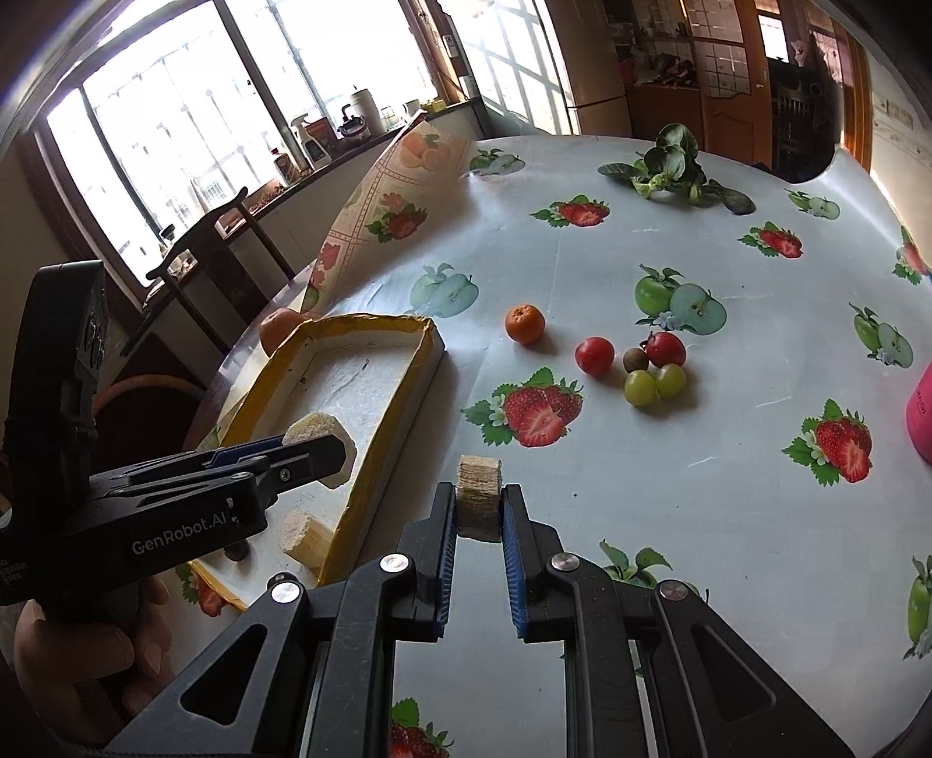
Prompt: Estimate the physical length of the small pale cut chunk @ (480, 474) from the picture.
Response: 2.9 cm.

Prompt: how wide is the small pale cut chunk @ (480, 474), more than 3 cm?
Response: Nope.

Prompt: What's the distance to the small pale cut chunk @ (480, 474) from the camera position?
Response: 11.9 cm.

